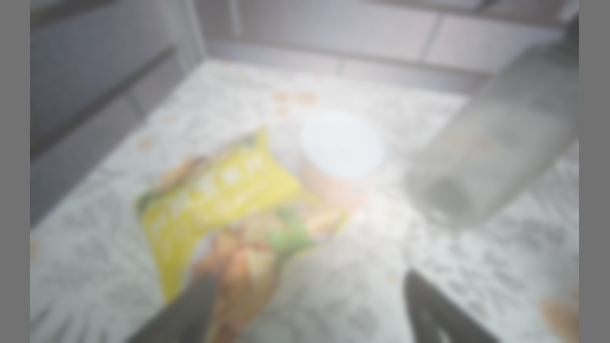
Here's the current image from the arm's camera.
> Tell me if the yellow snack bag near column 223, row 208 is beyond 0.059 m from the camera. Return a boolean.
True
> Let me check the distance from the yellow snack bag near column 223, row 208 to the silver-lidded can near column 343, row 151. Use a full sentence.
The actual distance between the yellow snack bag near column 223, row 208 and the silver-lidded can near column 343, row 151 is close to 0.097 m.
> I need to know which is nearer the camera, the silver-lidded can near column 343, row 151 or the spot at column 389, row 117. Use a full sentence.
Of the silver-lidded can near column 343, row 151 and the spot at column 389, row 117, the lower depth value goes to the silver-lidded can near column 343, row 151.
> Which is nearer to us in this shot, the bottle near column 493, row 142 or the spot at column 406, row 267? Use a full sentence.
In the depth comparison of the bottle near column 493, row 142 and the spot at column 406, row 267, the closer one is the bottle near column 493, row 142.
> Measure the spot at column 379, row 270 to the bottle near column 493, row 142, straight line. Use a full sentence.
As the crow flies, the spot at column 379, row 270 to the bottle near column 493, row 142 is 0.120 m.
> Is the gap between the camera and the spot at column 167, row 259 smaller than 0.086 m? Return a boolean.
False
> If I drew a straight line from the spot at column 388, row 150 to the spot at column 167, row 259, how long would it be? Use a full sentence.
A string stretched from the spot at column 388, row 150 to the spot at column 167, row 259 would measure 0.174 m.
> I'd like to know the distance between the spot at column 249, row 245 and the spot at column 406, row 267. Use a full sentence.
A straight line from the spot at column 249, row 245 to the spot at column 406, row 267 would be 0.131 m long.
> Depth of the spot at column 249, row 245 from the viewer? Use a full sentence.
The z-distance from the camera to the spot at column 249, row 245 is 0.120 m.
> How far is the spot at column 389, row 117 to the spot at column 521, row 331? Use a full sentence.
Measured point to point, the spot at column 389, row 117 and the spot at column 521, row 331 are 0.246 m apart.
